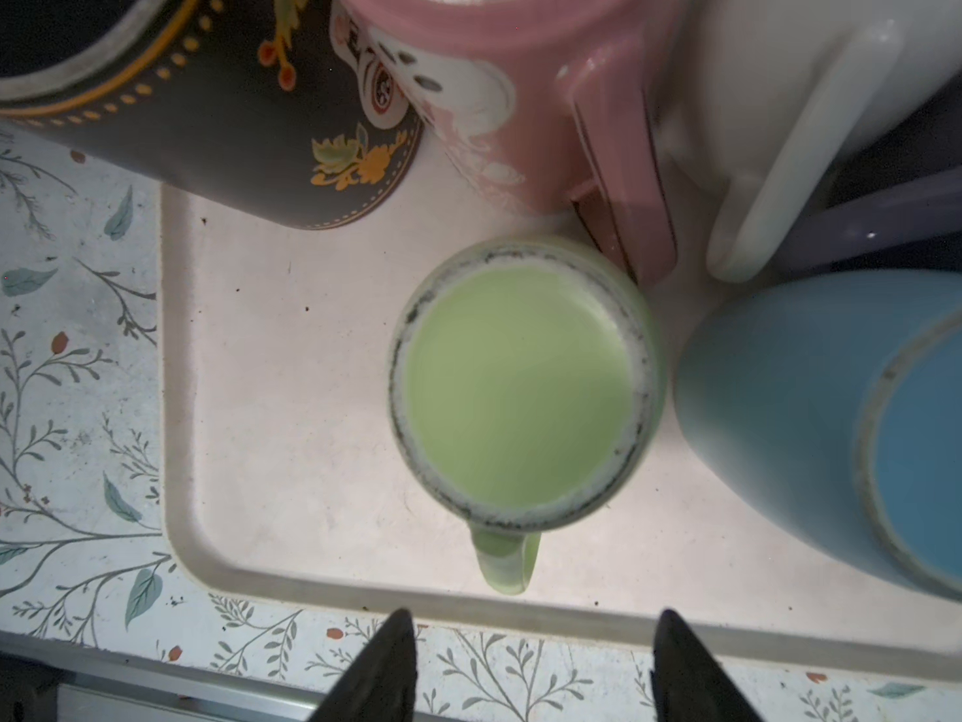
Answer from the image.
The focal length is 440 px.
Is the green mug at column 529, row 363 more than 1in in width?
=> Yes.
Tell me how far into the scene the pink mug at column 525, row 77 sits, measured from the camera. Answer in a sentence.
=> The camera is separated from the pink mug at column 525, row 77 by 3.5in.
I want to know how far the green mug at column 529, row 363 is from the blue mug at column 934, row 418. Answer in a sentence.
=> From the green mug at column 529, row 363 to the blue mug at column 934, row 418 it is 3.1in.
